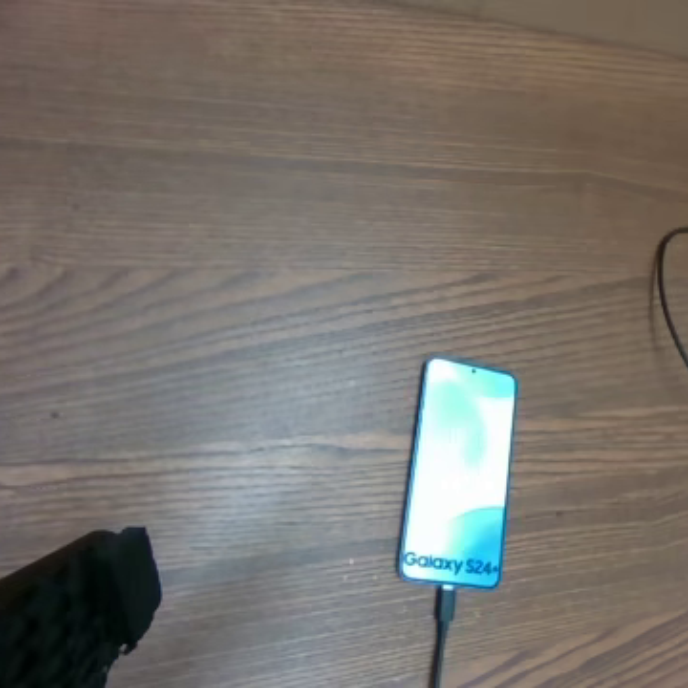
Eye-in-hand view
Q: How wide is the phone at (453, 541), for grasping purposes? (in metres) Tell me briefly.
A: The real width of the phone at (453, 541) is roughly 0.074 metres.
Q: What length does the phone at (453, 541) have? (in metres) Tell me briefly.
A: The maximum extent of the phone at (453, 541) is roughly 0.157 metres.
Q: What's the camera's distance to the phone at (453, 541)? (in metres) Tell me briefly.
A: From the lens, the phone at (453, 541) is about 0.433 metres away.
